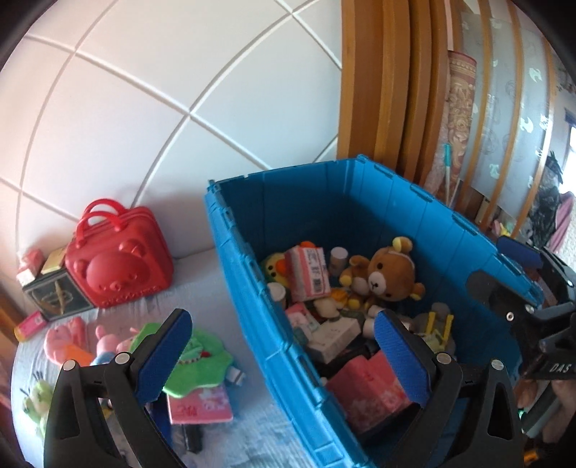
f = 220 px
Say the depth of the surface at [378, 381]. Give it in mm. 278 millimetres
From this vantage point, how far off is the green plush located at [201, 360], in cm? 37.1 centimetres
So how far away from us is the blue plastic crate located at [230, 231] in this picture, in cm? 28.8 centimetres
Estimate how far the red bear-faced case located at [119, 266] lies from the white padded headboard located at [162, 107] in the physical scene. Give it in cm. 41.4 centimetres
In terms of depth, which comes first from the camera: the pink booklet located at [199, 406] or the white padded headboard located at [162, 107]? the pink booklet
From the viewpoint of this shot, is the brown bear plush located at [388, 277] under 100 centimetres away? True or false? true
